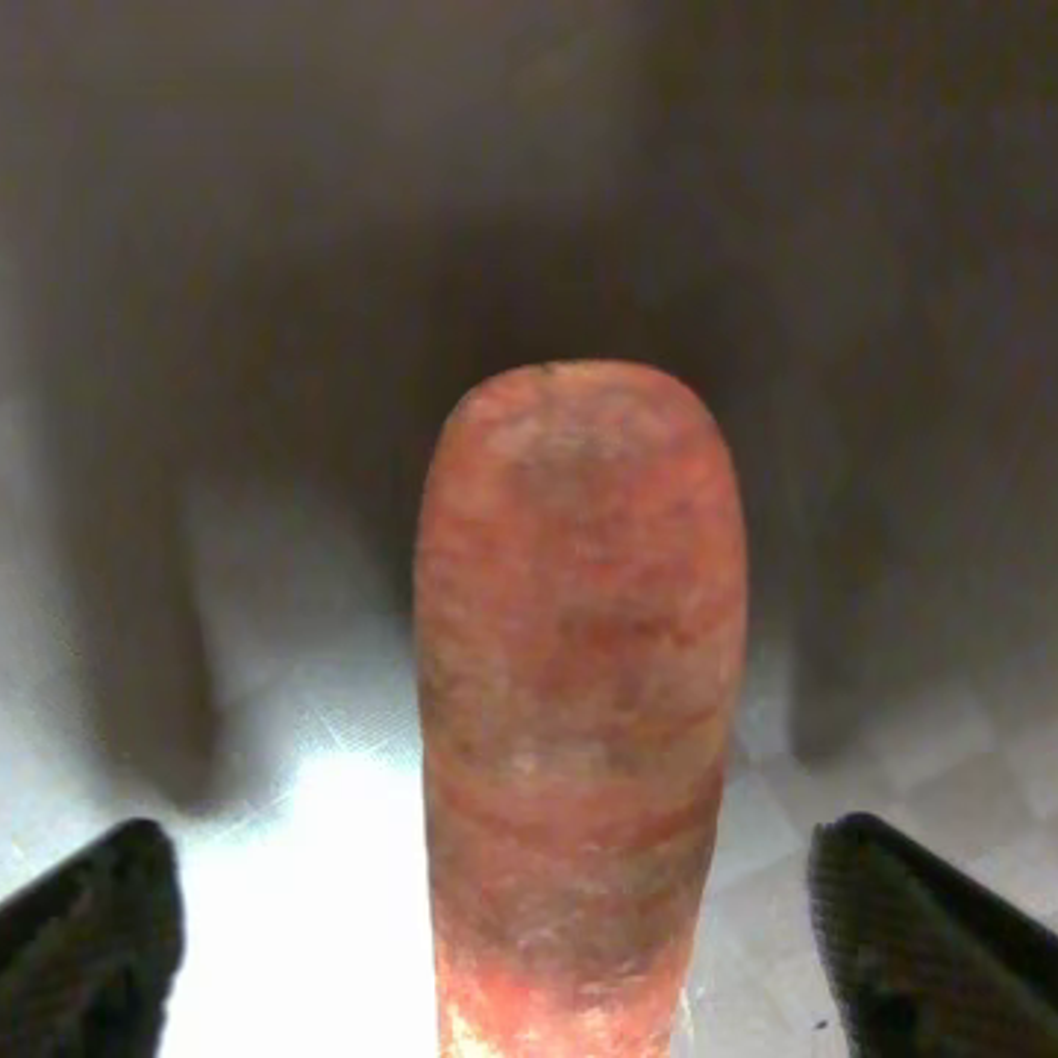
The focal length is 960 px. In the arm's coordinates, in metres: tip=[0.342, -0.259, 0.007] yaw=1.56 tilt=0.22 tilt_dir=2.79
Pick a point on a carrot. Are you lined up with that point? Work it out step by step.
Carrot: pixel (577, 706)
Spot straight below the gripper: (480, 869)
Gap right in the picture ≈ 0.006 m
Gap up in the picture ≈ 0.025 m
Picture right, in the arm's axes = (cos(yaw), sin(yaw)) = (cos(1.56), sin(1.56)) = (0.011, 1.000)
Picture up, in the arm's axes = (-sin(yaw), cos(yaw)) = (-1.000, 0.011)
Move = gap right * picture right + gap up * picture up = 0.006 * (0.011, 1.000) + 0.025 * (-1.000, 0.011) = (-0.025, 0.006) m
Target = tip + move = (0.342, -0.259) + (-0.025, 0.006) = (0.317, -0.253) m
Distance to move = sqrt((-0.025)^2 + 0.006^2) = 0.026 m
Lined up (within 0.02 m)? 0.026 >= 0.02, so no
